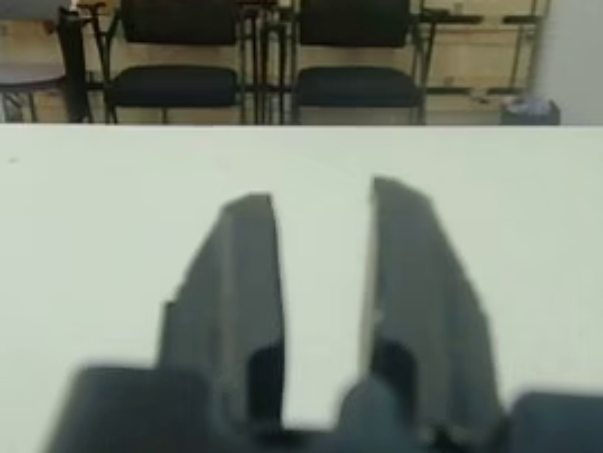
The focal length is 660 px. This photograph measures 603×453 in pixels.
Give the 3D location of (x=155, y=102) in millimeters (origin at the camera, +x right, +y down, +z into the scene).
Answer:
(-490, -418, 2261)

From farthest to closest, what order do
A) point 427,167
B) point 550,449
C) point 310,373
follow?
point 427,167 → point 310,373 → point 550,449

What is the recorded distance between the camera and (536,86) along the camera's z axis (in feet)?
9.51

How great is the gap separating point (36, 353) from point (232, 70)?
7.228ft

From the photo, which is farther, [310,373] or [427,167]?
[427,167]

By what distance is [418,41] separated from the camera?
281.6cm

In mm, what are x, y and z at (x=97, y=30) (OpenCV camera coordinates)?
(-721, -693, 2398)

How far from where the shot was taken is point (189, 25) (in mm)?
2459

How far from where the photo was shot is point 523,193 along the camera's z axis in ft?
1.58

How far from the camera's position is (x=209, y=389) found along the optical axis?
0.197 feet

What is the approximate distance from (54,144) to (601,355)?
461mm

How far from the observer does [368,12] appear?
8.433 ft

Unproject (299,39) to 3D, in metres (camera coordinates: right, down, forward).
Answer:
(-0.008, -0.727, 2.612)

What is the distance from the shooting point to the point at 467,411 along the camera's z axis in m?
0.07

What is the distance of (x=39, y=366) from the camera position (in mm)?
279

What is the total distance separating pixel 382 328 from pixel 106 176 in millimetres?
456

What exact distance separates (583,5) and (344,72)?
1000mm

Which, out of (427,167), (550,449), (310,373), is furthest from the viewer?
(427,167)

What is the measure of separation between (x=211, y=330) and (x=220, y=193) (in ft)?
1.29

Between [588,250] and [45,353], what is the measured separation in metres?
0.31

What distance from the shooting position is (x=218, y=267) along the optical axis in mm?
91

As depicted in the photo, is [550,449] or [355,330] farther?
[355,330]
